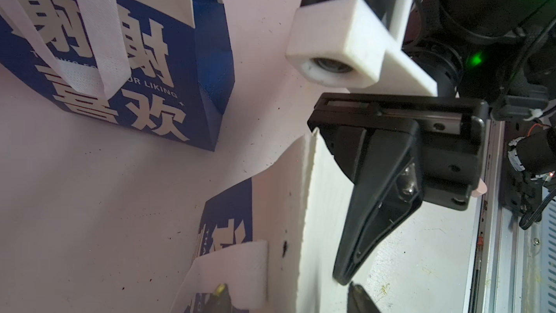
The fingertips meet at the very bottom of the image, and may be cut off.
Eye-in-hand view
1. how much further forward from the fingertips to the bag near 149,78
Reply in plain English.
The bag near 149,78: 18.7 centimetres.
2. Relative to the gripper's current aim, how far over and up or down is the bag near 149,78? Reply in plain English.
The offset is 13.0 centimetres to the left and 3.3 centimetres up.
